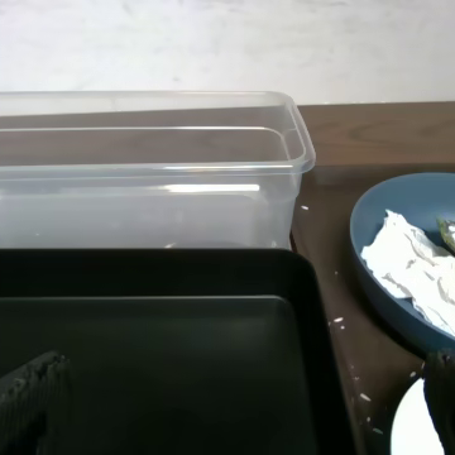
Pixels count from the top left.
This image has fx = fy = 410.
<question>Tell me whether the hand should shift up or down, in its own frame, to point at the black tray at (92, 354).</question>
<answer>Move down.</answer>
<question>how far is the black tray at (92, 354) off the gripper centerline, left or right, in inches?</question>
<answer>Looks like 4.0 inches left.</answer>
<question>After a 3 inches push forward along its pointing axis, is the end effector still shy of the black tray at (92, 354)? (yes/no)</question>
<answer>Yes</answer>
